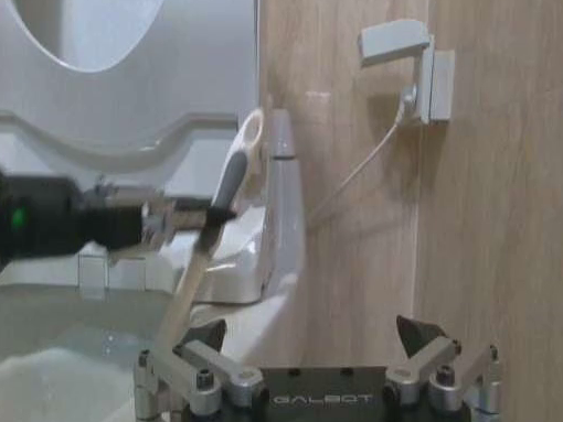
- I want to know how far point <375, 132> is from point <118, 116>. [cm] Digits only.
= 50
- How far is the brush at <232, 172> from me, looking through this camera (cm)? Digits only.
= 34
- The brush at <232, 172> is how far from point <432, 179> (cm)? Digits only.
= 47
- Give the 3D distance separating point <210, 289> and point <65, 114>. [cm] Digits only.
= 23
